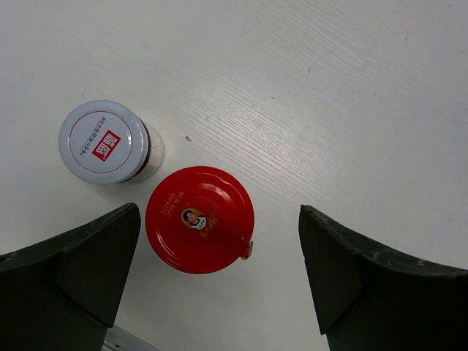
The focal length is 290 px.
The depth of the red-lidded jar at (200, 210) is 168 mm.
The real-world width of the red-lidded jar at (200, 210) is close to 64 mm.
